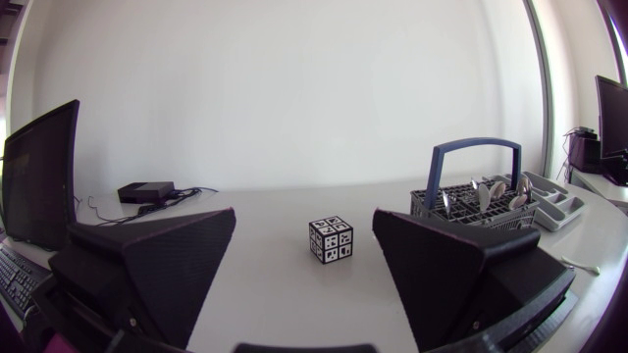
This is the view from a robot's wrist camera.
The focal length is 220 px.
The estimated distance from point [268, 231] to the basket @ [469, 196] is 42.1 centimetres.
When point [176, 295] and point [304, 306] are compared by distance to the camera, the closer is point [176, 295].
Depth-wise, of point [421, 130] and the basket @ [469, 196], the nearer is the basket @ [469, 196].
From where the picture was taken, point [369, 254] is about 37.7 centimetres away.
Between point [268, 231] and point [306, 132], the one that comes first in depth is point [268, 231].
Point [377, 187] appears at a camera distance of 75.5 centimetres.
